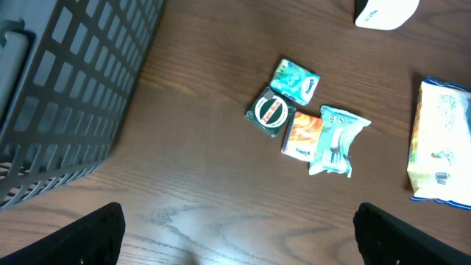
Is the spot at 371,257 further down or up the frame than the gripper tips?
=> down
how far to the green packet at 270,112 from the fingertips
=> about 12.6 inches
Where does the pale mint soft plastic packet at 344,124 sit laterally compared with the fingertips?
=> right 7.0 inches
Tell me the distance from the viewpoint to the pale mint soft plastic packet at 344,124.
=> about 15.7 inches
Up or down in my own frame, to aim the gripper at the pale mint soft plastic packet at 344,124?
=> down
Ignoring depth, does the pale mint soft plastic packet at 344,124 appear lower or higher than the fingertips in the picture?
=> higher
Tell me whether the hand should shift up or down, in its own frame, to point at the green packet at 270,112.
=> down
